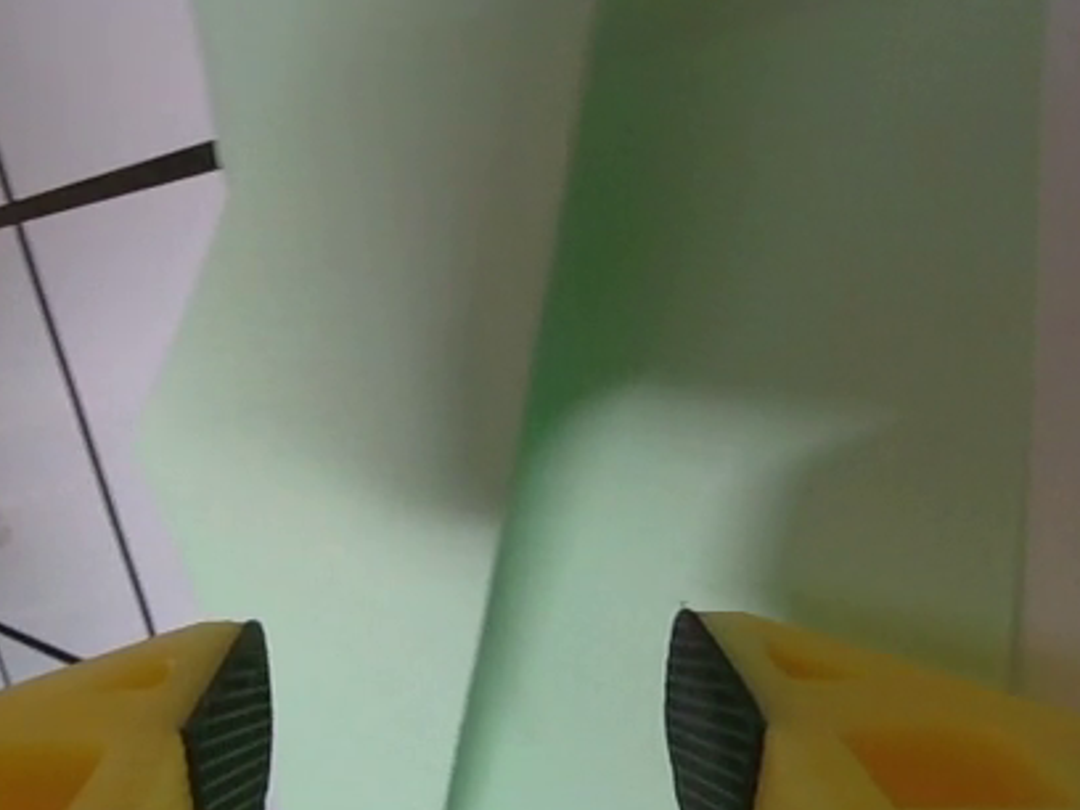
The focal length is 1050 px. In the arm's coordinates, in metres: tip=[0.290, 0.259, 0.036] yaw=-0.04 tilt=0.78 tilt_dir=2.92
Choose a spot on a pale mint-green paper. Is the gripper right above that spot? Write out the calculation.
Pale mint-green paper: pixel (779, 416)
Going straight down, the gripper lands at: (627, 555)
Offset right in the picture ≈ 0.015 m
Offset up in the picture ≈ 0.021 m
Picture right, in the arm's axes = (cos(yaw), sin(yaw)) = (cos(-0.04), sin(-0.04)) = (0.999, -0.040)
Picture up, in the arm's axes = (-sin(yaw), cos(yaw)) = (0.040, 0.999)
Move = offset right · picture right + offset up · picture up = 0.015 · (0.999, -0.040) + 0.021 · (0.040, 0.999) = (0.016, 0.020) m
New position = tip + move = (0.290, 0.259) + (0.016, 0.020) = (0.306, 0.279) m
Distance to move = √(0.016² + 0.020²) = 0.026 m
Lined up (within 0.02 m)? 0.026 ≥ 0.02, so no
